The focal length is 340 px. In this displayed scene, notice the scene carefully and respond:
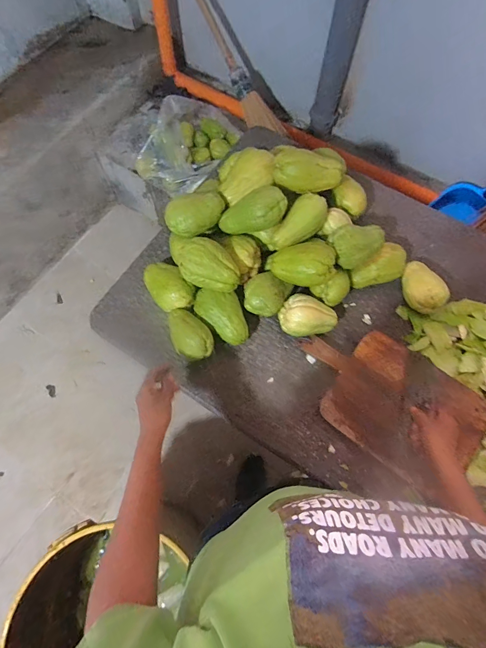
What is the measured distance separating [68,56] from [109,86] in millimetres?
259

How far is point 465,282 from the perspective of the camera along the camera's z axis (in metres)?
0.814

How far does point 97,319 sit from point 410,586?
718mm

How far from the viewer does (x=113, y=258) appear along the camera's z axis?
5.724ft

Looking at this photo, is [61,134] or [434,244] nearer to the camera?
[434,244]

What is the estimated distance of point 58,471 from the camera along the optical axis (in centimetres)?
132.1

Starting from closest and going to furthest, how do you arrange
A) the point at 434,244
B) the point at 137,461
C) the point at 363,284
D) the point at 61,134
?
1. the point at 137,461
2. the point at 363,284
3. the point at 434,244
4. the point at 61,134

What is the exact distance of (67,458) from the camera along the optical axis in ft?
4.403

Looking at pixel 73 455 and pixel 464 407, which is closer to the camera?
pixel 464 407

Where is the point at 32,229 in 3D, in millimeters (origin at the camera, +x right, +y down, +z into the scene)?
(-874, -392, 1395)

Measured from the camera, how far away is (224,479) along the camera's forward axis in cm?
124.3

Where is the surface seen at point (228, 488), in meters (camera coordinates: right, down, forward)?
(-0.053, 0.607, 1.236)

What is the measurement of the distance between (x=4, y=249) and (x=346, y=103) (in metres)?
1.461

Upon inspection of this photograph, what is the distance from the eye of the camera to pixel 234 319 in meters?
0.702

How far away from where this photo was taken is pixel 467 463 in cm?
64.5

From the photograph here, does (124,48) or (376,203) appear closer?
(376,203)

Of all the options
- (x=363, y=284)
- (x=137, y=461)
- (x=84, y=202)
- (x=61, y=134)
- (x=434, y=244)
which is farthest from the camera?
(x=84, y=202)

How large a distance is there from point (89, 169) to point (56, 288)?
21.61 inches

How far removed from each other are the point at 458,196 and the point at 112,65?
1446 mm

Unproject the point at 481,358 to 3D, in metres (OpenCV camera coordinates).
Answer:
(0.515, 0.074, 0.722)

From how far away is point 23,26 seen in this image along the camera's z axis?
134.8 centimetres

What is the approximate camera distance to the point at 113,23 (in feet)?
4.906

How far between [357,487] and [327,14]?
1339mm
